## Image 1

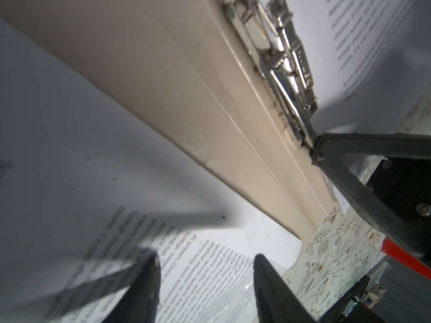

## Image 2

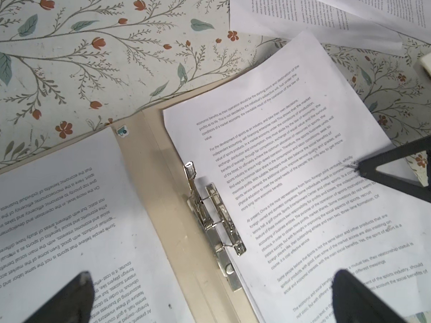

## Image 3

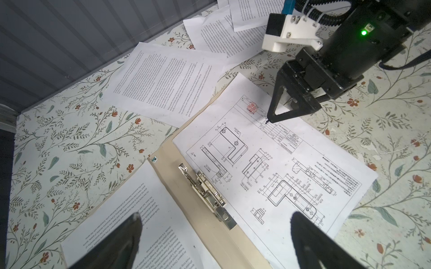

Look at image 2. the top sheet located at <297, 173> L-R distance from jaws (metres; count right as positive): 0.105
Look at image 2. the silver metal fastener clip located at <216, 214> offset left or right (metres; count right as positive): 0.006
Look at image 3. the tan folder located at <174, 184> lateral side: left
